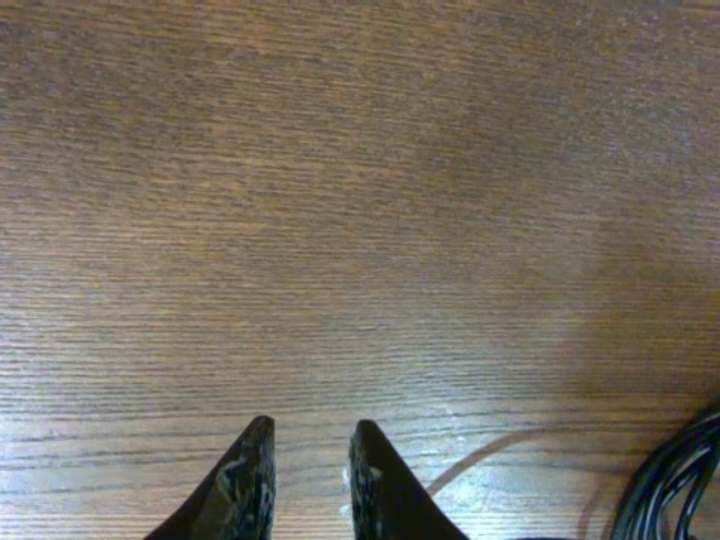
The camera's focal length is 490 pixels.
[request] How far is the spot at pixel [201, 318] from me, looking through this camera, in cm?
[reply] 14.6
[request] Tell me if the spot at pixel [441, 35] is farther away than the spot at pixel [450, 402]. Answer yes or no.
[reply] no
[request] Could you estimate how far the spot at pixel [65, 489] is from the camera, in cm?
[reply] 15.5
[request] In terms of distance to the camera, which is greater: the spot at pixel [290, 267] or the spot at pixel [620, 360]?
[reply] spot at pixel [620, 360]
